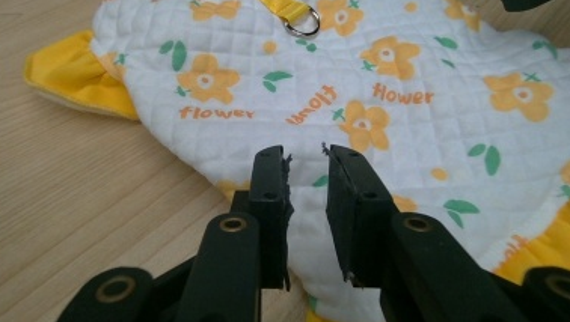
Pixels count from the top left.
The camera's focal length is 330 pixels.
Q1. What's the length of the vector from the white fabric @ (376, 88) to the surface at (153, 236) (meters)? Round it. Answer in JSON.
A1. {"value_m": 0.12}

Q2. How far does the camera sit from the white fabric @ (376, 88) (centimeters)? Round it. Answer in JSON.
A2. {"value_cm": 16}

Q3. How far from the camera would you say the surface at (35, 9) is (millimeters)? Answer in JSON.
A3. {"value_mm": 197}

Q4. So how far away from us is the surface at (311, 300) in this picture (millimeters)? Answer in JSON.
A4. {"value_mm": 113}

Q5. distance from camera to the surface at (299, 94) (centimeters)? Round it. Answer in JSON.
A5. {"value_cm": 16}

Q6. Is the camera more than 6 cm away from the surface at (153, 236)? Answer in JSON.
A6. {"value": true}

